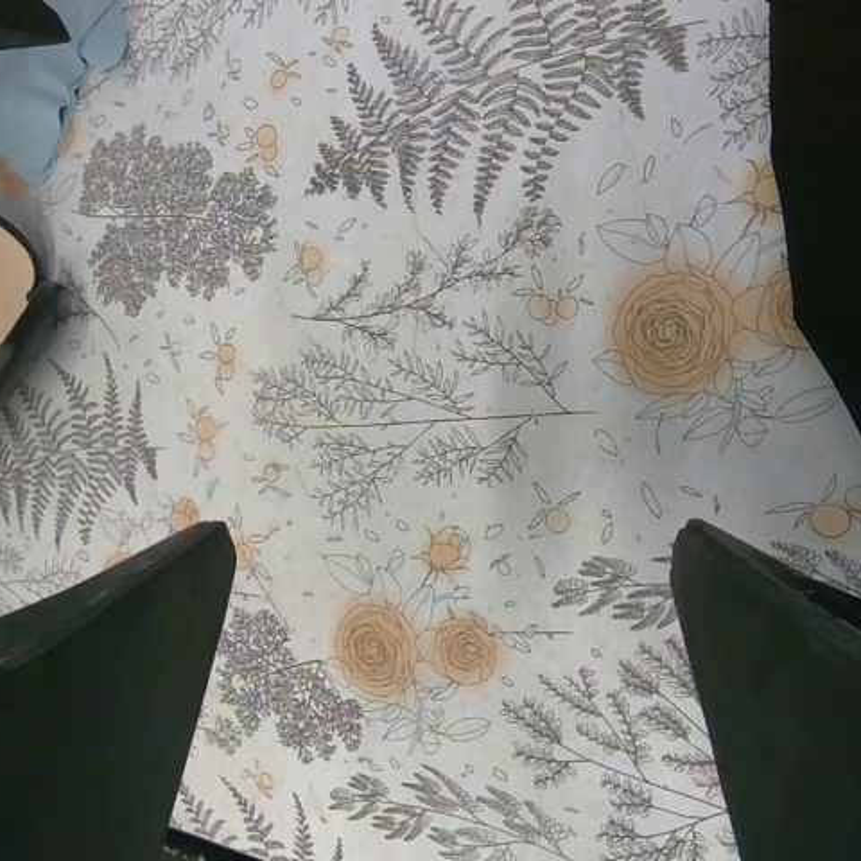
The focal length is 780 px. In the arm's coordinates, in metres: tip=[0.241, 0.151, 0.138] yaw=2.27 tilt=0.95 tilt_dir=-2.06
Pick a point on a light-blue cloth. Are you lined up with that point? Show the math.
Light-blue cloth: pixel (24, 112)
Where the gripper would land if it went straight down: (634, 482)
Offset right in the picture ≈ -0.318 m
Offset up in the picture ≈ 0.186 m
Picture right, in the arm's axes = (cos(yaw), sin(yaw)) = (cos(2.27), sin(2.27)) = (-0.644, 0.765)
Picture up, in the arm's axes = (-sin(yaw), cos(yaw)) = (-0.765, -0.644)
Move = offset right × picture right + offset up × picture up = -0.318 × (-0.644, 0.765) + 0.186 × (-0.765, -0.644) = (0.063, -0.363) m
Goal = tip + move = (0.241, 0.151) + (0.063, -0.363) = (0.304, -0.212) m
Length of the move = √(0.063² + (-0.363)²) = 0.368 m
Lined up (within 0.02 m)? 0.368 ≥ 0.02, so no
